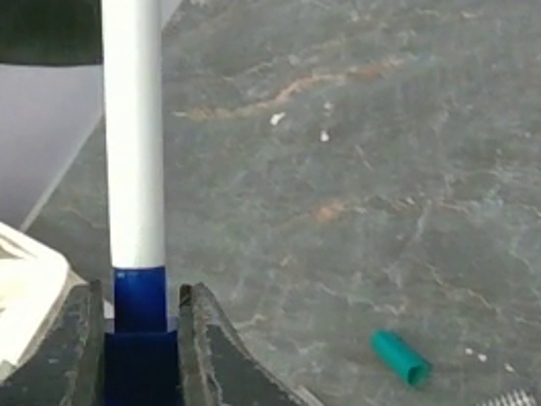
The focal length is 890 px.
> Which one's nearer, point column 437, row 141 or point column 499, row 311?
point column 499, row 311
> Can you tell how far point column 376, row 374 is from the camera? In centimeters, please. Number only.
43.6
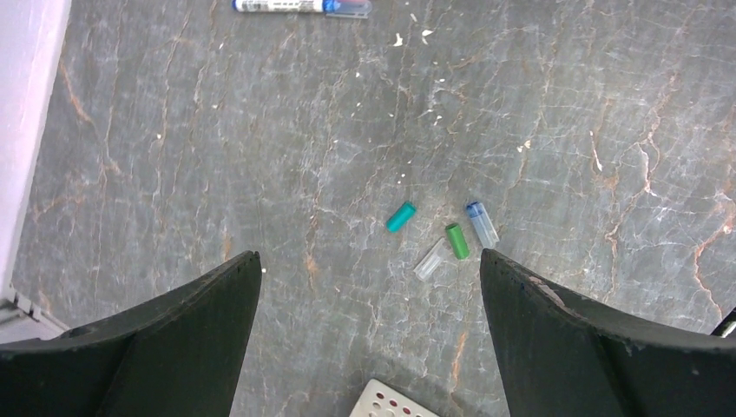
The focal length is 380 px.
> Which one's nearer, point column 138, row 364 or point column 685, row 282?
point column 138, row 364
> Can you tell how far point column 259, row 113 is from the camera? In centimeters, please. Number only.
37.4
